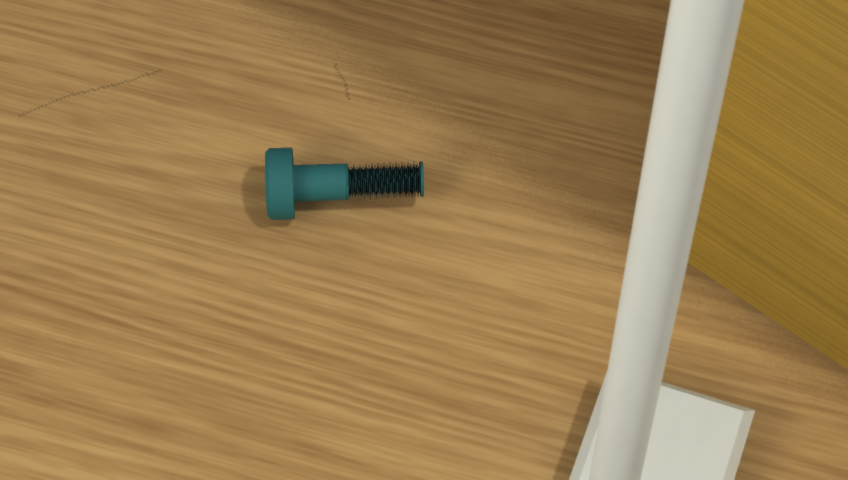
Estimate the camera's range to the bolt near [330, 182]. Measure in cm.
45.7 centimetres
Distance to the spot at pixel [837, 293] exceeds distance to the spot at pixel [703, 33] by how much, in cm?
22.0 centimetres
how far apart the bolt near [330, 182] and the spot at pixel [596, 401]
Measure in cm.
7.4 centimetres
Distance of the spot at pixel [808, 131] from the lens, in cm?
39.9 centimetres
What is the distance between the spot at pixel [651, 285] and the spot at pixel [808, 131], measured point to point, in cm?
15.9 centimetres
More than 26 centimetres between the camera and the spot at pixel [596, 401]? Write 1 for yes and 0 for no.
1
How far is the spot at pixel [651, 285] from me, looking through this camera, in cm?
24.8 centimetres
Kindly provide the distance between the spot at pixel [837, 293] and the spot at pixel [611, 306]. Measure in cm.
4.9 centimetres
